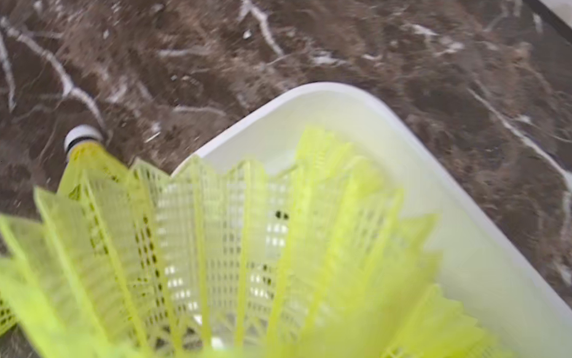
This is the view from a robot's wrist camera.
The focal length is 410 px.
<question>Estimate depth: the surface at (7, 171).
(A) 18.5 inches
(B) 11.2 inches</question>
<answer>B</answer>
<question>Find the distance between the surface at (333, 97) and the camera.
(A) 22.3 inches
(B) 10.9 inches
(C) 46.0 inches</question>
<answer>B</answer>
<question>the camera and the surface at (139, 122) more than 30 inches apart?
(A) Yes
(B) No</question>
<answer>B</answer>
